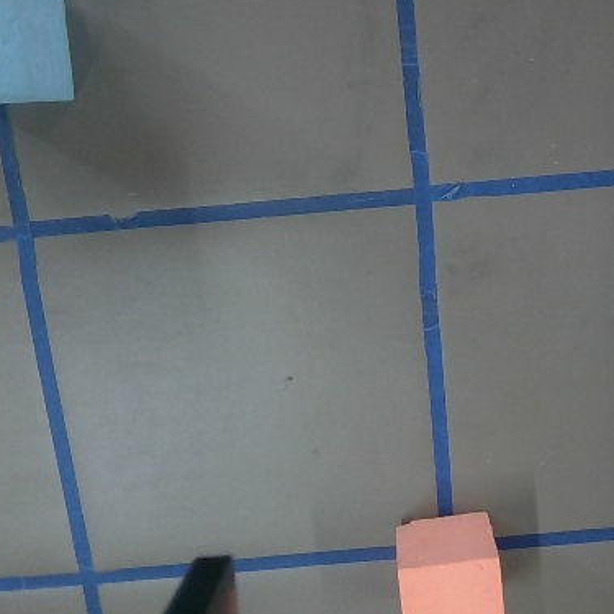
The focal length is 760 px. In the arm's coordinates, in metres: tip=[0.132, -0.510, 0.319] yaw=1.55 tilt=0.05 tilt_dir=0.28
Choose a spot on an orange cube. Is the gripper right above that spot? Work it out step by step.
Orange cube: at (447, 560)
Spot straight below the gripper: (419, 309)
Error right in the picture ≈ 0.012 m
Error up in the picture ≈ -0.144 m
Picture right, in the arm's axes = (cos(yaw), sin(yaw)) = (cos(1.55), sin(1.55)) = (0.021, 1.000)
Picture up, in the arm's axes = (-sin(yaw), cos(yaw)) = (-1.000, 0.021)
Move = error right × picture right + error up × picture up = 0.012 × (0.021, 1.000) + (-0.144) × (-1.000, 0.021) = (0.144, 0.009) m
Target = tip + move = (0.132, -0.510) + (0.144, 0.009) = (0.276, -0.501) m
Distance to move = √(0.144² + 0.009²) = 0.144 m
Lined up (within 0.02 m)? 0.144 ≥ 0.02, so no
